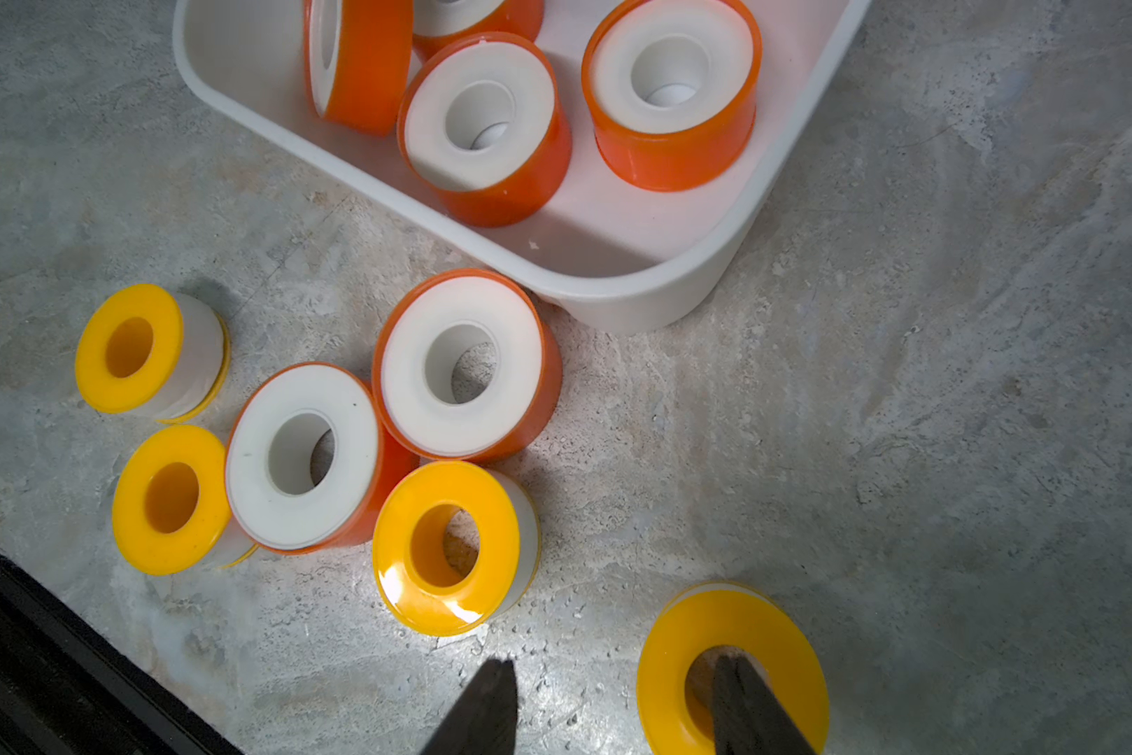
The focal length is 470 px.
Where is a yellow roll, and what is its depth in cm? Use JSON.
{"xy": [173, 523], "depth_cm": 20.2}
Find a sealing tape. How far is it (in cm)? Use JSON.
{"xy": [672, 59], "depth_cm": 19.1}
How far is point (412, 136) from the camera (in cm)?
20.2
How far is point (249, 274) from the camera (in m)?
0.238
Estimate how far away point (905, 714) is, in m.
0.155
